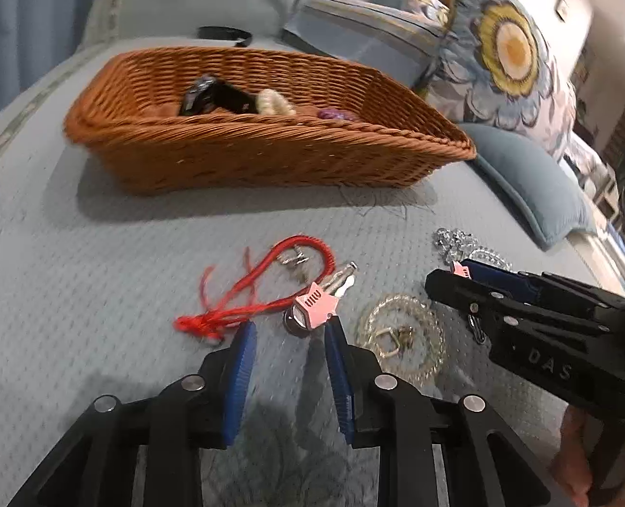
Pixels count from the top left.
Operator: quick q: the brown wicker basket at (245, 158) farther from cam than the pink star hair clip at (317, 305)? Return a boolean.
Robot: True
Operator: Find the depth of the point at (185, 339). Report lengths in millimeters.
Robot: It's roughly 114 millimeters from the lens.
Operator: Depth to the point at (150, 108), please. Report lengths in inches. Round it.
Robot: Approximately 9 inches.
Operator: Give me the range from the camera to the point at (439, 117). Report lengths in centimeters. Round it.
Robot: About 23 centimeters from the camera.
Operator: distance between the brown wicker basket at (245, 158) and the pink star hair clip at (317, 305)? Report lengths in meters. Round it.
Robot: It comes to 0.09 meters.
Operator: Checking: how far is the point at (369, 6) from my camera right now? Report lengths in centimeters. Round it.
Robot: I'd say 59 centimeters.
